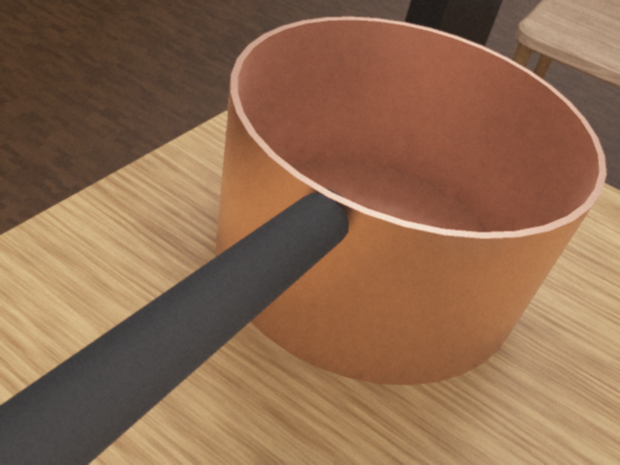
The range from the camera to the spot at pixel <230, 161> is 29.9 cm.
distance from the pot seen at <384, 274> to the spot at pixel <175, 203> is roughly 15.3 cm
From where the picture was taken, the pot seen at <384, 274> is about 26.4 cm away.
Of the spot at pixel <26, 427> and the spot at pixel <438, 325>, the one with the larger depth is the spot at pixel <438, 325>.
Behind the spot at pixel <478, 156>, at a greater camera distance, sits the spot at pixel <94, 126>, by 113.5 cm.
